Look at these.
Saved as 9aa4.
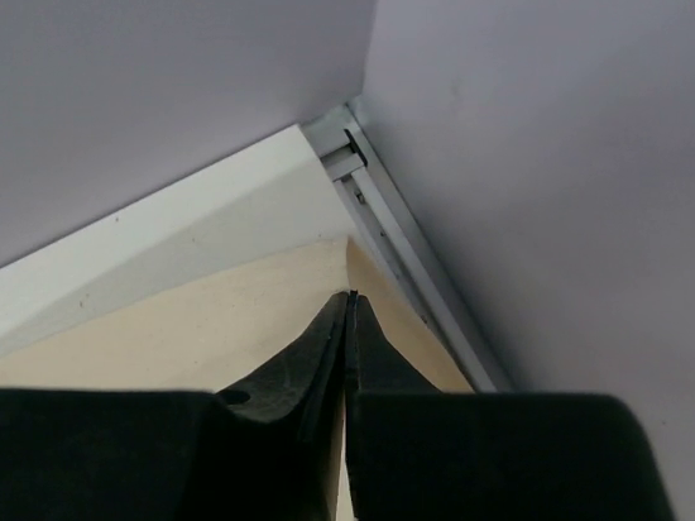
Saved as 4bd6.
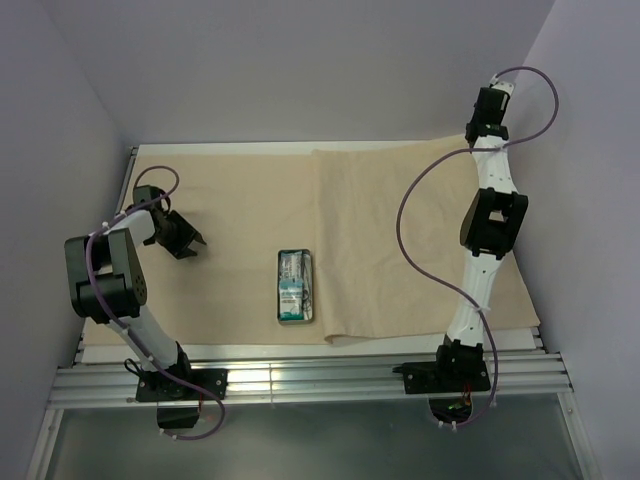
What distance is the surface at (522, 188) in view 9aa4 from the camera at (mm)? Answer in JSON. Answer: {"result_mm": 187}
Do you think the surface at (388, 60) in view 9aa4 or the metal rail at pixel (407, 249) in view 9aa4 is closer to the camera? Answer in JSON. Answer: {"result": "surface at (388, 60) in view 9aa4"}
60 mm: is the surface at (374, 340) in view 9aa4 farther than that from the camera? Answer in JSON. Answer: {"result": true}
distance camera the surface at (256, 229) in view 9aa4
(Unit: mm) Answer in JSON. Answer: {"result_mm": 291}
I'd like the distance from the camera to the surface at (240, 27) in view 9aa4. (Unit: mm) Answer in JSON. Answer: {"result_mm": 195}
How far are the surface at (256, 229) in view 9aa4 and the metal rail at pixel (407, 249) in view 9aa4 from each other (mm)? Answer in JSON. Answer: {"result_mm": 92}
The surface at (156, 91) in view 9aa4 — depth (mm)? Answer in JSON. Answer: {"result_mm": 206}
